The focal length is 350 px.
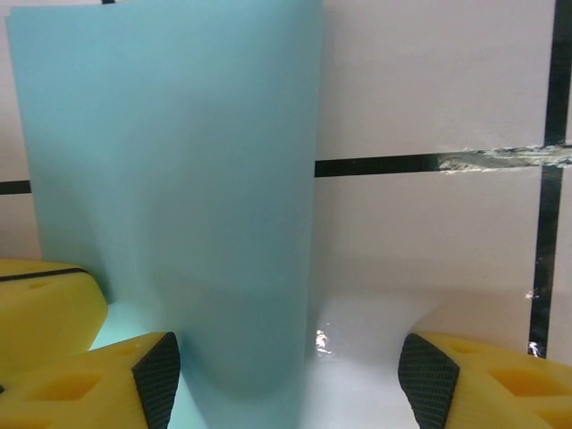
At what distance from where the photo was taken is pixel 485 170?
0.076 meters

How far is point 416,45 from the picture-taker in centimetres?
7.4

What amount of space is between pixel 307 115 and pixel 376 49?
2.0 centimetres

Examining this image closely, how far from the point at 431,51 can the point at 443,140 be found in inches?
0.74

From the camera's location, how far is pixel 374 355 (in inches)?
3.64

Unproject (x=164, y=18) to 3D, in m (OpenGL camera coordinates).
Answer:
(-0.029, 0.048, -0.084)

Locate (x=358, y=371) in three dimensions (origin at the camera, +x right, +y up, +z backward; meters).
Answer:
(0.020, -0.041, -0.095)

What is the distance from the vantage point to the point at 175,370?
0.093 meters

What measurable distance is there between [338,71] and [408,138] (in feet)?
0.071

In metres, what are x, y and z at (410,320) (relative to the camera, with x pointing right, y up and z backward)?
(0.031, -0.026, -0.088)

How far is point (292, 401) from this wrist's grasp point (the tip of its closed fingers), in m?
0.021

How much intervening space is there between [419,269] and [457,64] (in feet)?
0.151

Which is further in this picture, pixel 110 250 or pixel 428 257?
pixel 110 250

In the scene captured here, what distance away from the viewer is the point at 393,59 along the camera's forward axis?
75 millimetres

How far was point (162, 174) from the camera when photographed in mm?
94

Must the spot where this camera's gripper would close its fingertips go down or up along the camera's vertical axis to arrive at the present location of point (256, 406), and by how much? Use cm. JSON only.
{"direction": "down", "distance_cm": 2.2}

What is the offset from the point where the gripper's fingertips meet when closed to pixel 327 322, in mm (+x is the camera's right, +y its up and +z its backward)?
(9, 7, 0)

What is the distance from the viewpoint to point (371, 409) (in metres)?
0.097

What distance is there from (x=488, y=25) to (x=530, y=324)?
0.219 ft

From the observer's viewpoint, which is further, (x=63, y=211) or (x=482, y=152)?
(x=63, y=211)

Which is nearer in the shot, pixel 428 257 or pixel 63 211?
pixel 428 257

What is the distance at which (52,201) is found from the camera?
0.104 metres

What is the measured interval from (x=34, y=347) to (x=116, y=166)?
48 millimetres

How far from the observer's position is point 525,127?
73 millimetres

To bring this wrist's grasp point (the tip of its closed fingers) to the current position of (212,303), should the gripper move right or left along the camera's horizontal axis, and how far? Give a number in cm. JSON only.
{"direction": "left", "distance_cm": 2.3}
